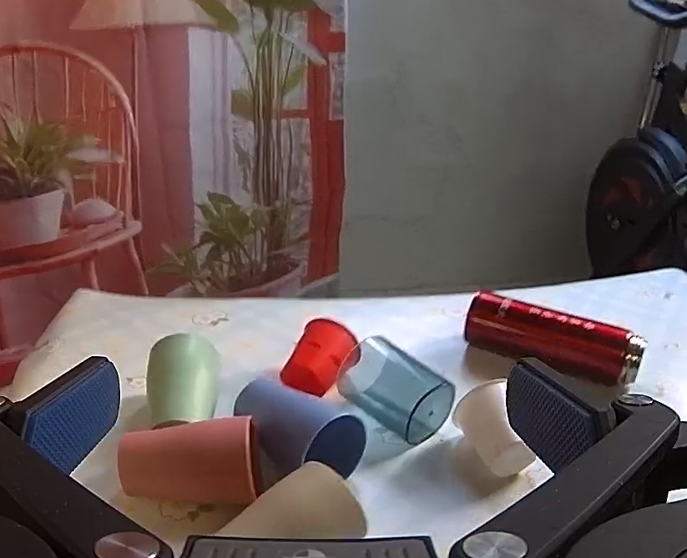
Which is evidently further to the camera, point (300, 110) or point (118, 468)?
point (300, 110)

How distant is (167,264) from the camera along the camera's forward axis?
3.818 feet

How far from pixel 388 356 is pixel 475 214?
127.5cm

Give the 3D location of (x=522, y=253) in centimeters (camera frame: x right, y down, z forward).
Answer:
(54.5, -7.2, 184.6)

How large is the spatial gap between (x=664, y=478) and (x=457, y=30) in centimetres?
161.1

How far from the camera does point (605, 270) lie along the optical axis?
1.61 metres

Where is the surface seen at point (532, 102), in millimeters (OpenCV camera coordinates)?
(537, -486, 1648)

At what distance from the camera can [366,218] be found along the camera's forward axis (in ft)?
5.62

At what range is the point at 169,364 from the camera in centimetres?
53.7

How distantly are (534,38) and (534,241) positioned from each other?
1.986 ft

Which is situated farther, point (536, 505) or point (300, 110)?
point (300, 110)

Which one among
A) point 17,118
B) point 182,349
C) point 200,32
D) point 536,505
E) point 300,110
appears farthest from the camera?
point 300,110

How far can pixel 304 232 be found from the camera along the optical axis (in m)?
1.36

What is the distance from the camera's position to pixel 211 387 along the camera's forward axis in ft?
1.78

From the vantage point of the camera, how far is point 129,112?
0.99m

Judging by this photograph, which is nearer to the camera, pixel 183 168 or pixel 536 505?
pixel 536 505

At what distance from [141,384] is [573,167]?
151.3cm

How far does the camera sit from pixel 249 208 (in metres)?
1.24

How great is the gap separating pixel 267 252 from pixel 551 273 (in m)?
1.00

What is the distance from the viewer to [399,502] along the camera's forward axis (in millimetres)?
483

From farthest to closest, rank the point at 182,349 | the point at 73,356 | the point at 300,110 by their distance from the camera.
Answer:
the point at 300,110, the point at 73,356, the point at 182,349

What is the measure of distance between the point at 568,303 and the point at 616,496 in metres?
0.76

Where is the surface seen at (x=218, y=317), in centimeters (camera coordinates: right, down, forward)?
(-14.8, 4.7, 73.3)
